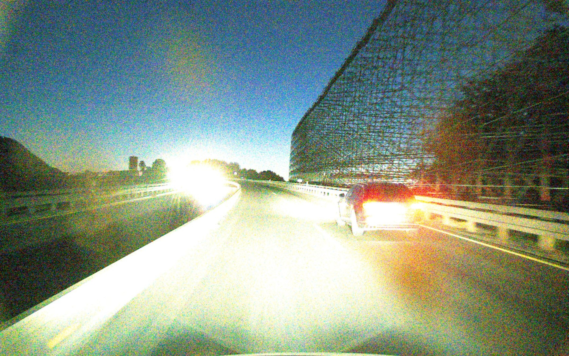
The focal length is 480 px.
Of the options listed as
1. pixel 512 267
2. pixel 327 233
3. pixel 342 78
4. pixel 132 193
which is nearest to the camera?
pixel 512 267

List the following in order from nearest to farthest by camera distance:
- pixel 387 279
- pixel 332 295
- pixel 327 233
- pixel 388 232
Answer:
pixel 332 295, pixel 387 279, pixel 388 232, pixel 327 233

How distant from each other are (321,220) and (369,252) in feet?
24.4

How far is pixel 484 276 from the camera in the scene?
25.5 feet

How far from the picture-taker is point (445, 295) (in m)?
6.46

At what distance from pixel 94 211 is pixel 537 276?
62.8 ft

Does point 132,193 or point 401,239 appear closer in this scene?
point 401,239

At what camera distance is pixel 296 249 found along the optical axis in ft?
34.6

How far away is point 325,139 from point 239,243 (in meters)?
68.4

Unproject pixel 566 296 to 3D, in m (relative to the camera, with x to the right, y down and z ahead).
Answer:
(3.76, 1.56, 6.48)

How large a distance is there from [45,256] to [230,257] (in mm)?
3610

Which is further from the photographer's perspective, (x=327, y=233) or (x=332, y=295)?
(x=327, y=233)

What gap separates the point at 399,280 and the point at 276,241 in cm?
486

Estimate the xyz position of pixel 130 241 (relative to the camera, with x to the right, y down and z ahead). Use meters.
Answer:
(-3.80, 1.51, 11.42)

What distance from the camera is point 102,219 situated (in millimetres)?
17532

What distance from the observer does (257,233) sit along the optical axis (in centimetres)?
1328

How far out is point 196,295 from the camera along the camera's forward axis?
623 centimetres

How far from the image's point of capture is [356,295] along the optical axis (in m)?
6.30

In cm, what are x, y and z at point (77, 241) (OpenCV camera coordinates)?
(-497, 149, 1121)

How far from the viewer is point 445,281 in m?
7.35

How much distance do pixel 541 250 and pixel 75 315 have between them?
9.89 m

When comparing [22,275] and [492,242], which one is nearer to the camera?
[22,275]

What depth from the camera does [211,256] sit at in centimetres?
934
